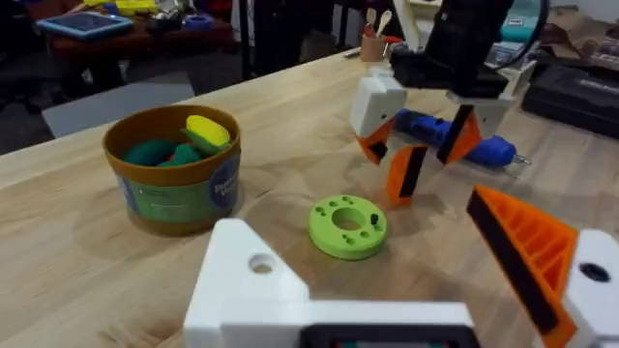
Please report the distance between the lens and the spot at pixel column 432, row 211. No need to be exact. 44 cm.
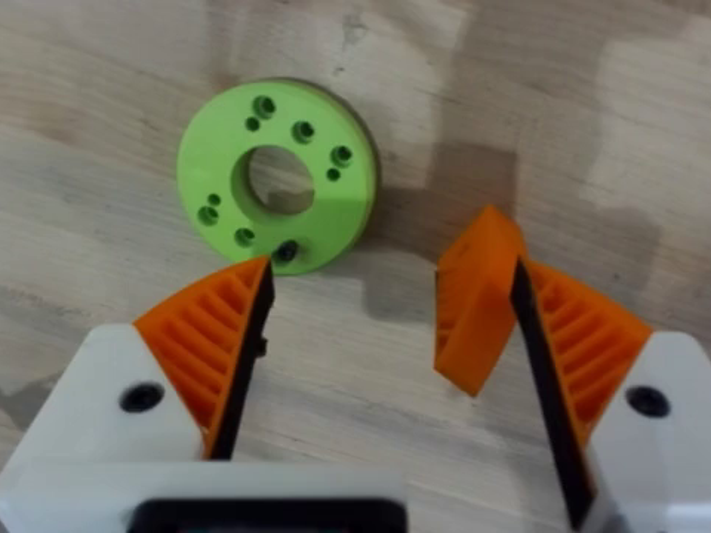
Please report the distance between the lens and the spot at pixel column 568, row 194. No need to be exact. 25 cm.
